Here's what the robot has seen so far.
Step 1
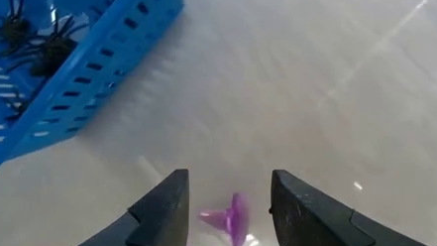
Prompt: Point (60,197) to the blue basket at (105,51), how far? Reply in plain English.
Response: About 9.2 centimetres.

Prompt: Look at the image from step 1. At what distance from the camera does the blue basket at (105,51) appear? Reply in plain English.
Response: 11.8 centimetres or so.

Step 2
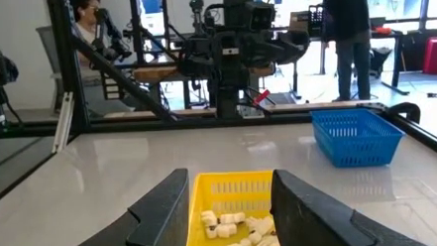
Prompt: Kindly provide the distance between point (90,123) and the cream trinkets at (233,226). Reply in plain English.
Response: Roughly 60.7 centimetres in a straight line.

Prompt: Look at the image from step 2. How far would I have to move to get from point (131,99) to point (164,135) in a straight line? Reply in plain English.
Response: 22.8 centimetres or so.

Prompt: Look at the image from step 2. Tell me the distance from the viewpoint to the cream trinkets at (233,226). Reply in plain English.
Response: It's 38.4 centimetres away.

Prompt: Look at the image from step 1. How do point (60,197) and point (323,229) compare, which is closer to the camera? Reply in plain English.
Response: It's point (323,229).

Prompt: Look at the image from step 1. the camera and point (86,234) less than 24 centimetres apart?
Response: Yes

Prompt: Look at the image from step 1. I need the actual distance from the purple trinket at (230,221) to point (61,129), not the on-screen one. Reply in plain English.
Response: Around 8.5 centimetres, point to point.

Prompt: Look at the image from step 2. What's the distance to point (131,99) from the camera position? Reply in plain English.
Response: Point (131,99) sits about 96.3 centimetres away.

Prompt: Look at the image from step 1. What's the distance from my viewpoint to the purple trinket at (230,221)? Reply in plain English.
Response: I'd estimate 14.9 centimetres.

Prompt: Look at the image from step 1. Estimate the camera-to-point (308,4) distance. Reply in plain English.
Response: Approximately 14.9 centimetres.

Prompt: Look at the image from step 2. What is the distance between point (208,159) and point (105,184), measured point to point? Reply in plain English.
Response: Somewhere around 20.2 centimetres.

